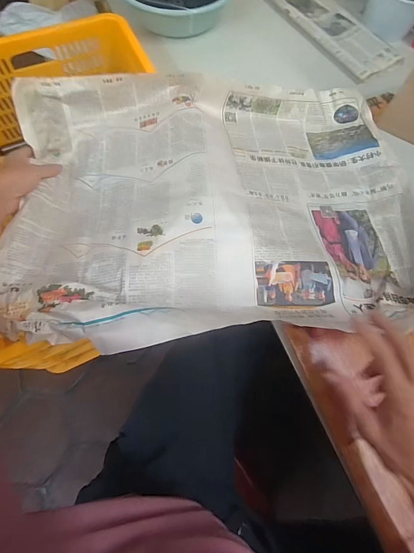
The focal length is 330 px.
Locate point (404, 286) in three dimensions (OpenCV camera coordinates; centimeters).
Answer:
(31.4, 0.9, 53.6)

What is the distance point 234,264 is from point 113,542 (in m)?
0.308

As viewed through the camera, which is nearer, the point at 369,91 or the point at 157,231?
the point at 157,231

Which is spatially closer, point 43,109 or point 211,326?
point 211,326

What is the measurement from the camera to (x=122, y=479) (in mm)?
520

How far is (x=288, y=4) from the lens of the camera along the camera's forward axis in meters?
0.743

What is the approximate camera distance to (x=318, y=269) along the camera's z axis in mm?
501

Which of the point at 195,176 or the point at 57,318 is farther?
the point at 195,176

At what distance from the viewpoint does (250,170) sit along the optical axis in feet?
1.797

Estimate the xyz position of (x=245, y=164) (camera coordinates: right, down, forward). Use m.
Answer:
(0.068, -0.201, 0.549)

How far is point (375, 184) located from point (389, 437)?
42.5cm

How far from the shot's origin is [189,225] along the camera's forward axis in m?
0.468

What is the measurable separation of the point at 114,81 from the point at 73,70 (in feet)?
0.892

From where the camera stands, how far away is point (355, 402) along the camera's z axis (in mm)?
371

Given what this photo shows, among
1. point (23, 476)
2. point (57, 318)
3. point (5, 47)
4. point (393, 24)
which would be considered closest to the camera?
point (57, 318)

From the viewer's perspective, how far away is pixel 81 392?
113.1cm

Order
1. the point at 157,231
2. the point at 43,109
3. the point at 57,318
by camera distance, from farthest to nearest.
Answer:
the point at 43,109 → the point at 157,231 → the point at 57,318

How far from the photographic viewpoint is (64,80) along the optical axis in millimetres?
499

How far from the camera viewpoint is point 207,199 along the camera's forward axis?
47.9cm

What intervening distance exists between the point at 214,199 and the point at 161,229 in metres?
0.093

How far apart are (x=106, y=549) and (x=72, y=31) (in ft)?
2.655

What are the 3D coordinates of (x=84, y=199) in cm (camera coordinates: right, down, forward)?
(-20.4, -13.2, 52.4)

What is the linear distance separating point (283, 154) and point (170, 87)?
9.70 inches
